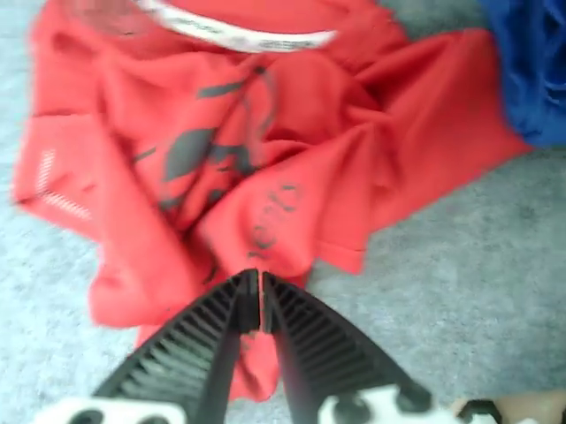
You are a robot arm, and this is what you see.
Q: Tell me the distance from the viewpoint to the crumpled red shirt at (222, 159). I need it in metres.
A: It's about 0.191 metres away.
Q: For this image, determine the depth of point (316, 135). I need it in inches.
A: About 7.4 inches from the camera.
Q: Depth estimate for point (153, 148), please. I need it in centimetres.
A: Depth: 18.4 centimetres.
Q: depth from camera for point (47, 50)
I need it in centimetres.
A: It's about 19.2 centimetres away.
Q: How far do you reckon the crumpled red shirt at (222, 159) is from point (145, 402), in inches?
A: Looks like 5.1 inches.
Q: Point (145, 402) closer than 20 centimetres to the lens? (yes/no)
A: Yes
